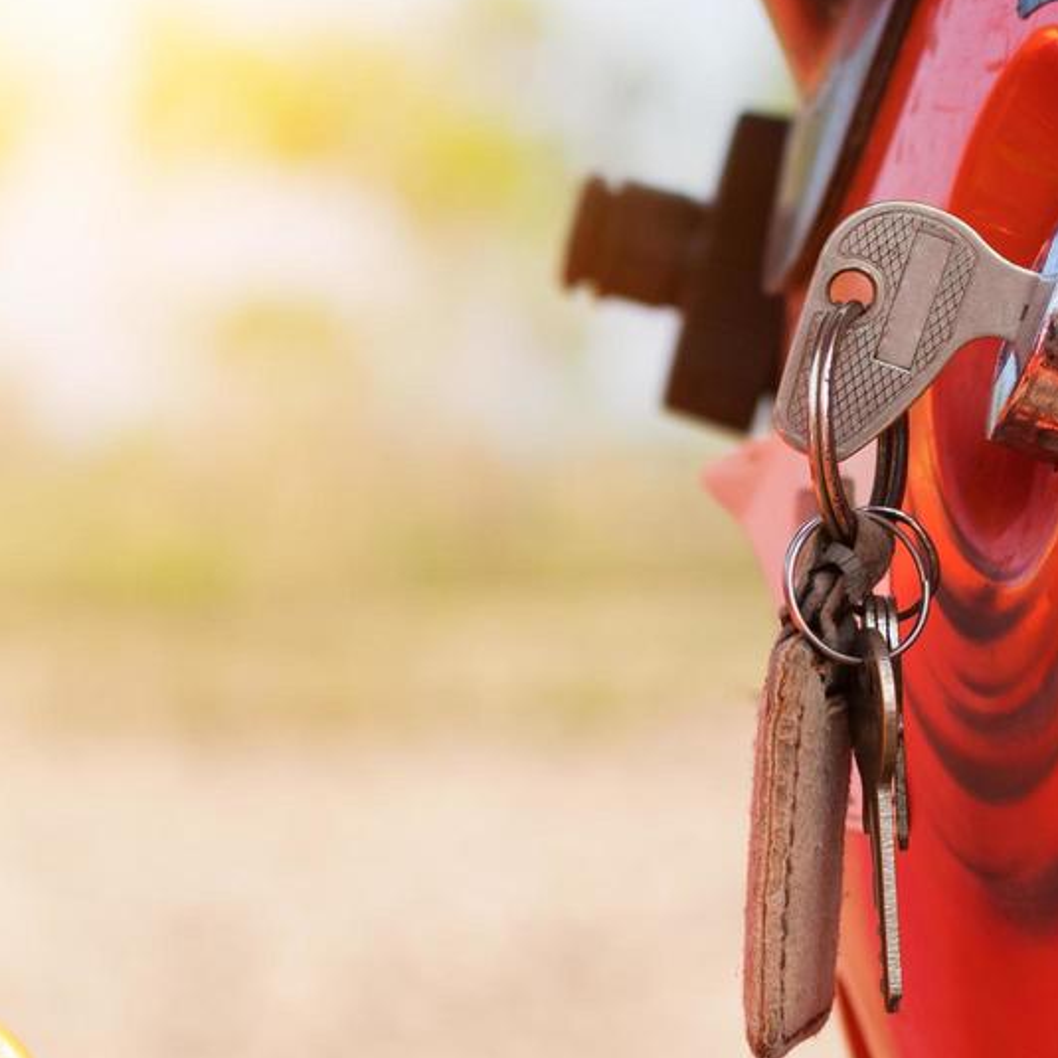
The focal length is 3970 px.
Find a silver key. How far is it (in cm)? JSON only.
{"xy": [882, 778], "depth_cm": 47.5}
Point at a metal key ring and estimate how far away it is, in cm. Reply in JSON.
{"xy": [823, 428], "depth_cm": 47.1}
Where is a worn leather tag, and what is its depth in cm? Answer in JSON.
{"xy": [795, 853], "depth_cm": 48.3}
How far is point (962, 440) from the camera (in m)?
0.513
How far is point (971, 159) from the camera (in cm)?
51.3
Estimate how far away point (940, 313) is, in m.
0.471
